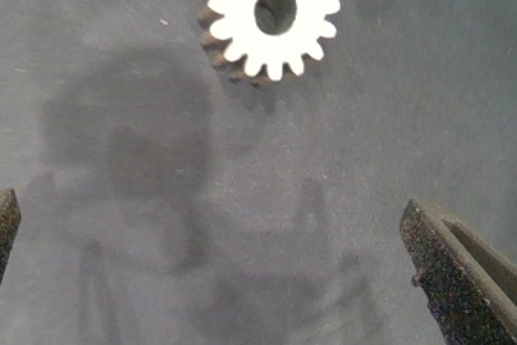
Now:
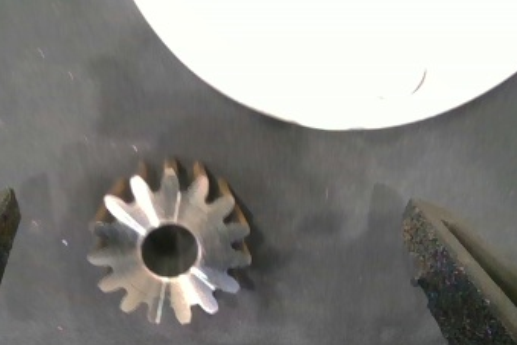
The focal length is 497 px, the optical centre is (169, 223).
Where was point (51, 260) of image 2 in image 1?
[147, 34]
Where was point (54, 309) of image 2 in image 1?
[139, 83]
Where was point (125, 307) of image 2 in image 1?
[229, 55]
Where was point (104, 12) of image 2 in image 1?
out of view
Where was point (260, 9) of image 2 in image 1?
out of view
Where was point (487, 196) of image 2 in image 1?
[492, 49]
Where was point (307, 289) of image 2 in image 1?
[349, 104]
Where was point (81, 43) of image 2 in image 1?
out of view
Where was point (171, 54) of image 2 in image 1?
out of view
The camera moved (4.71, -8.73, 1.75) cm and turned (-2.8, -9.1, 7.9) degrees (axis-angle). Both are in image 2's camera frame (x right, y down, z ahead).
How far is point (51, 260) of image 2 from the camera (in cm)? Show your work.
Match in image 1: (147, 34)
Lens distortion: small
Corrected for the turn = (147, 34) rotated by (2.8, 9.1, -7.9) degrees = (198, 5)
Parallax in y = 5 - 260 = -255 px
Pixels from centre = 5 - 223 = -218 px
Depth = (focal length * move down - pixels from centre * move ahead) / parallax = (497 * (-8.73) - (-218) * 1.75) / (-255) = (-4338.81 - (-381.5)) / (-255) = -3957.31 / (-255) = 15.5 cm
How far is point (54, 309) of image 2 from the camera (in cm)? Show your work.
Match in image 1: (139, 83)
Lens distortion: small
Corrected for the turn = (139, 83) rotated by (2.8, 9.1, -7.9) degrees = (197, 57)
Parallax in y = 57 - 309 = -252 px
Pixels from centre = 57 - 223 = -166 px
Depth = (focal length * move down - pixels from centre * move ahead) / parallax = (497 * (-8.73) - (-166) * 1.75) / (-252) = (-4338.81 - (-290.5)) / (-252) = -4048.31 / (-252) = 16.1 cm
